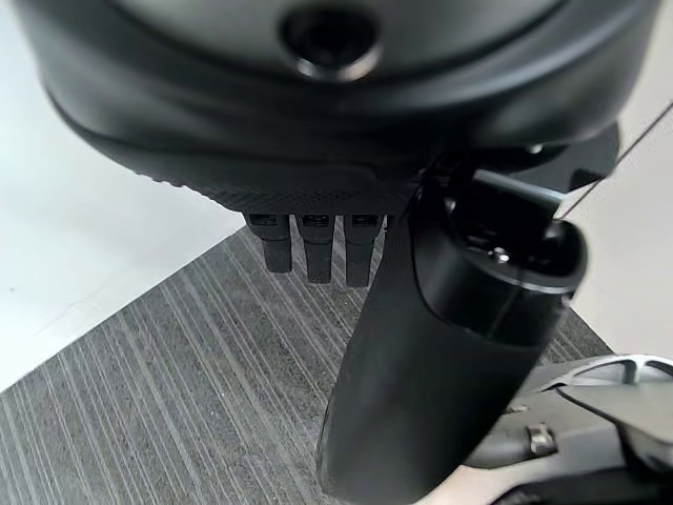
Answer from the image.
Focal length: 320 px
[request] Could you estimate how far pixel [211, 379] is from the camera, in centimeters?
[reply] It's about 56.5 cm away.
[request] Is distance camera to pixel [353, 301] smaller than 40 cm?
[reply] Nope
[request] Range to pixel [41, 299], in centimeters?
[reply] Close to 55.8 cm.
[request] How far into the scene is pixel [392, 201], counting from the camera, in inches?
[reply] I'd say 2.9 in.
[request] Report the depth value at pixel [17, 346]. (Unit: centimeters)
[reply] The depth is 56.9 cm.
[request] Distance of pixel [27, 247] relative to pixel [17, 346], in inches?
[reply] Straight line: 8.9 in.
